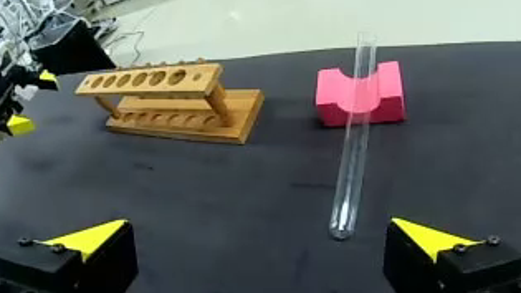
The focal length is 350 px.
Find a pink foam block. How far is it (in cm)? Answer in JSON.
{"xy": [336, 90], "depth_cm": 32.1}
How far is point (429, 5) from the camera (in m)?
1.712
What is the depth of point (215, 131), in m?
0.379
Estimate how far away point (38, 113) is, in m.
0.641
